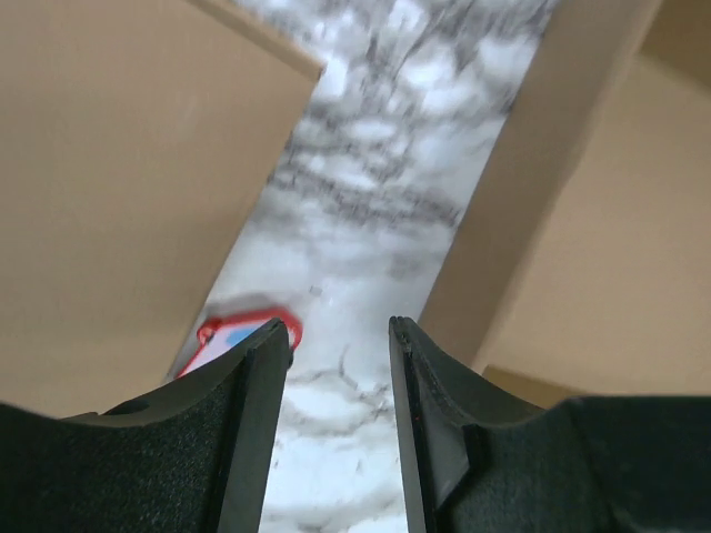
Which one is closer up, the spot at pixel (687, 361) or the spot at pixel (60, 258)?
spot at pixel (60, 258)
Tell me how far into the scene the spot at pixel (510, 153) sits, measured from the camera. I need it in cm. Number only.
19.8
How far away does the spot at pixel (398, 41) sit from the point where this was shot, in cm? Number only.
19.1
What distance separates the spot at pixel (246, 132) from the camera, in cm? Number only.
16.2
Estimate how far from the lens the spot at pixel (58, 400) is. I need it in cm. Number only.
18.3
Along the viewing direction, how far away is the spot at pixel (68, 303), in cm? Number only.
17.1
